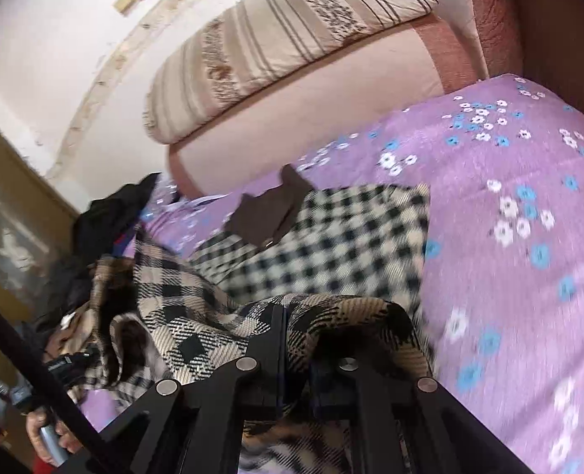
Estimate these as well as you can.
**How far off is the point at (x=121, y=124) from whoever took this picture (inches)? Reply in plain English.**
From the viewpoint of this photo, the point at (x=121, y=124) is 30.7 in away.

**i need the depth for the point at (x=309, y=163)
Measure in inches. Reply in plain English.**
The estimated depth of the point at (x=309, y=163) from the camera is 18.9 in.

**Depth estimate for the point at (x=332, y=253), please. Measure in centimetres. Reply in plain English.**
The distance between the lens and the point at (x=332, y=253) is 28.6 cm.

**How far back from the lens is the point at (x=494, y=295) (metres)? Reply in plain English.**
The point at (x=494, y=295) lies at roughly 0.169 m from the camera.

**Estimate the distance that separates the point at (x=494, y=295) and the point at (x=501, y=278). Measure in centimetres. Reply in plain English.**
Measured in 3D, the distance from the point at (x=494, y=295) to the point at (x=501, y=278) is 1.9 cm.

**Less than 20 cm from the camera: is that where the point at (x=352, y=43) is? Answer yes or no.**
No

